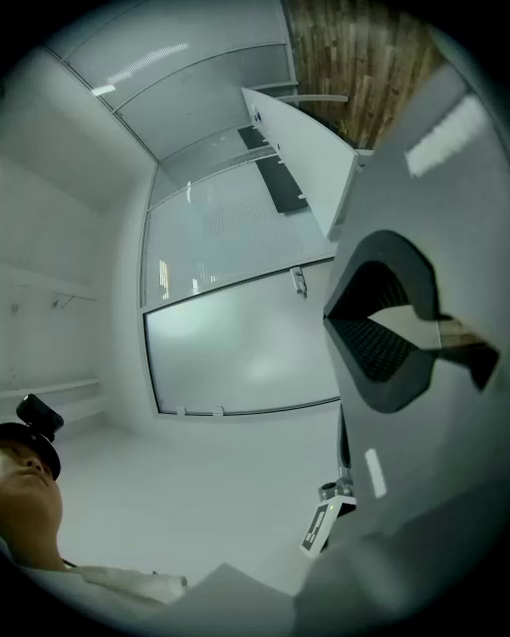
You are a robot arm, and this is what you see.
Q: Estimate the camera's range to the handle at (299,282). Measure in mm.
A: 911
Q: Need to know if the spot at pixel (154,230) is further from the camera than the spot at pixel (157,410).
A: yes
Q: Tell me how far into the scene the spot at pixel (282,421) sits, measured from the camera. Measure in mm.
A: 814
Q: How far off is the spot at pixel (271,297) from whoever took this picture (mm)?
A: 947
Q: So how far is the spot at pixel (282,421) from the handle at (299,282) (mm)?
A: 874
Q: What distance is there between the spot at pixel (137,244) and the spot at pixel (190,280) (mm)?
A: 936
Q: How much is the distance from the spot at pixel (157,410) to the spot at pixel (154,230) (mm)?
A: 1714
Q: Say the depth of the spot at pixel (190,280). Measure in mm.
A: 1083
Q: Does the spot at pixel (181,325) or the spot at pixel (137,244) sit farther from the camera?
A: spot at pixel (137,244)
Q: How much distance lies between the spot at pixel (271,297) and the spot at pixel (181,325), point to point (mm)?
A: 685
